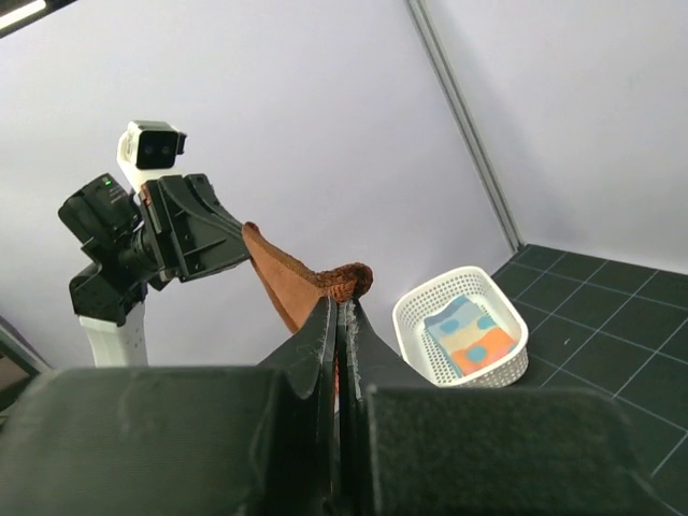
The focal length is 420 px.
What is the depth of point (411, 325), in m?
1.028
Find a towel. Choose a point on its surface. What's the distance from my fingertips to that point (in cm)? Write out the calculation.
Where the fingertips would meet: at (337, 308), depth: about 14.9 cm
Towel: at (467, 333), depth: about 92.4 cm
Forward = object depth - fingertip depth = 92.4 - 14.9 = 77.5 cm
Right of the fingertips: about 27.0 cm
Down from the fingertips: about 15.0 cm
Total distance = sqrt(forward^2 + right^2 + down^2) = sqrt(77.5^2 + 27.0^2 + 15.0^2) = 83.4 cm
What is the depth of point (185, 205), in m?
0.383
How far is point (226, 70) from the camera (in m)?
0.811
